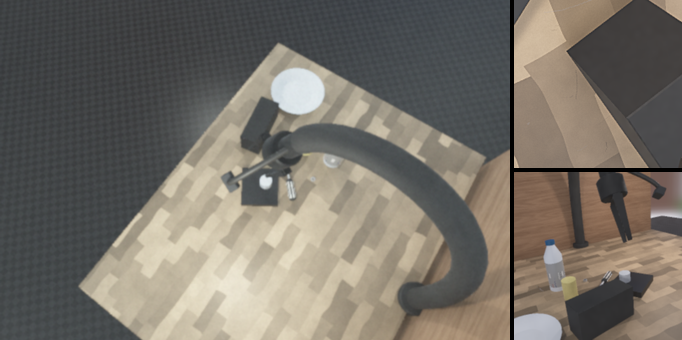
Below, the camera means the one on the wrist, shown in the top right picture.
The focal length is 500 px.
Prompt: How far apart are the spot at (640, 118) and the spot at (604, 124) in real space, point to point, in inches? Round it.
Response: roughly 4 inches

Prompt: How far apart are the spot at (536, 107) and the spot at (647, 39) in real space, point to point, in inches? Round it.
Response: roughly 4 inches

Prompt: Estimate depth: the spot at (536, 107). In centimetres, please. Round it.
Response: roughly 34 centimetres

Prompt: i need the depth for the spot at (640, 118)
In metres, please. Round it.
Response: roughly 0.27 metres

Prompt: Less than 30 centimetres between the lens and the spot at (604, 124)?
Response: no

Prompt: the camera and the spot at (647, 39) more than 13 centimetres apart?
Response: yes

